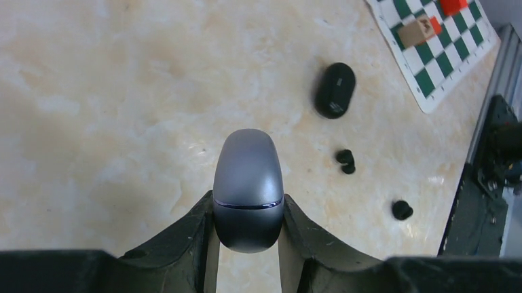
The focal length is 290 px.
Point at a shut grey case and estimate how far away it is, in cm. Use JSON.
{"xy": [248, 176], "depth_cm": 10.7}
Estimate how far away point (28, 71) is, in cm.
19.6
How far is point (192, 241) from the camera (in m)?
0.084
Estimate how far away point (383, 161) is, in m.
0.353
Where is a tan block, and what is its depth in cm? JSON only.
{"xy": [419, 32], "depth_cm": 38.6}
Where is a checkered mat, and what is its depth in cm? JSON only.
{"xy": [434, 64], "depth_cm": 44.1}
